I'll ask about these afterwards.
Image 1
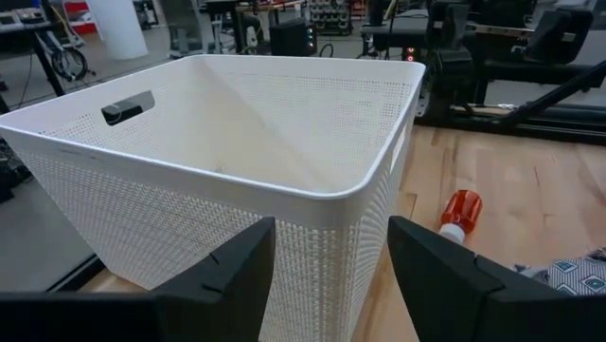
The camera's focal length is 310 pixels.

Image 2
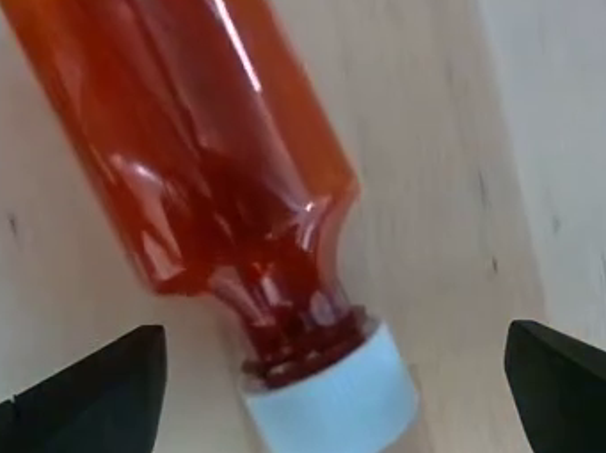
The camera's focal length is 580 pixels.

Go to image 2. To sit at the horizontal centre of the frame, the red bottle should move right.
